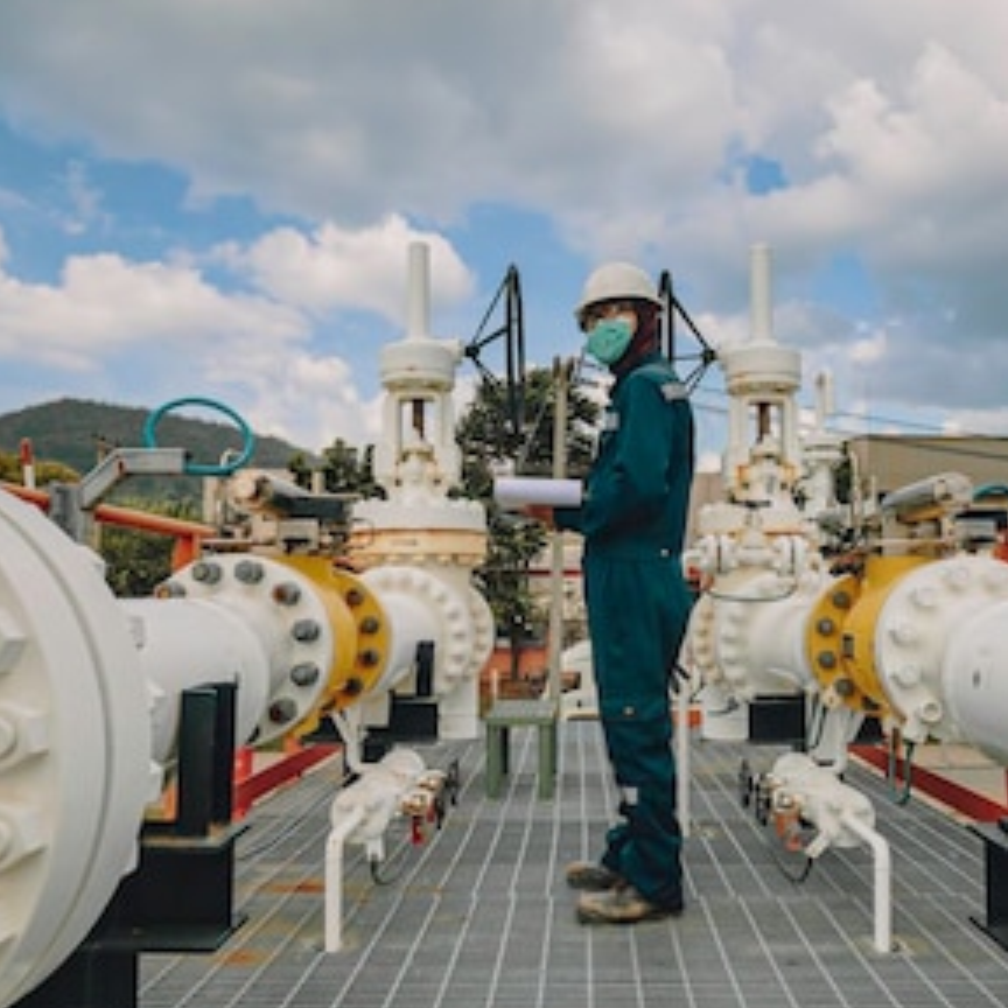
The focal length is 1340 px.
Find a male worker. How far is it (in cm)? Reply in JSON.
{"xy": [635, 593], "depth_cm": 400.3}
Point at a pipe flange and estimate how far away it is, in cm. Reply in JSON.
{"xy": [12, 782], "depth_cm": 146.5}
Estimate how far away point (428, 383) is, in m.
5.887
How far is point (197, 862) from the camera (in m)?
2.154
